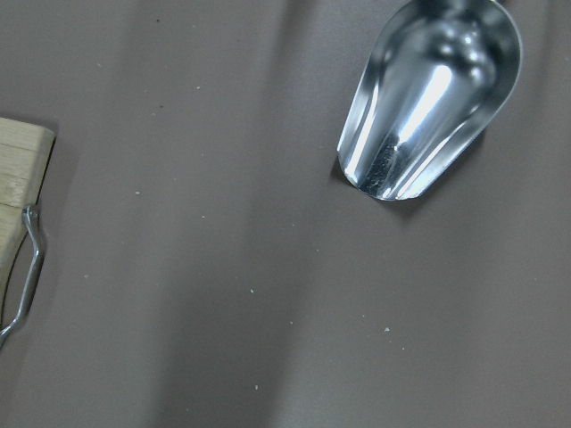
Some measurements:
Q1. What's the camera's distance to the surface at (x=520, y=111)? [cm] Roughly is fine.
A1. 31 cm

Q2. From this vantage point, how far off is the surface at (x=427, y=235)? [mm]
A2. 309 mm

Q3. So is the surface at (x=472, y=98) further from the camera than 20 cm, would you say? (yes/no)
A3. Yes

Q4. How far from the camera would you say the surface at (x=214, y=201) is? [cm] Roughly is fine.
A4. 32 cm

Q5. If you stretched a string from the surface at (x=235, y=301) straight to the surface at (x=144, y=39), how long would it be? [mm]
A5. 226 mm

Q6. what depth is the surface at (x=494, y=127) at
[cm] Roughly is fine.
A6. 31 cm

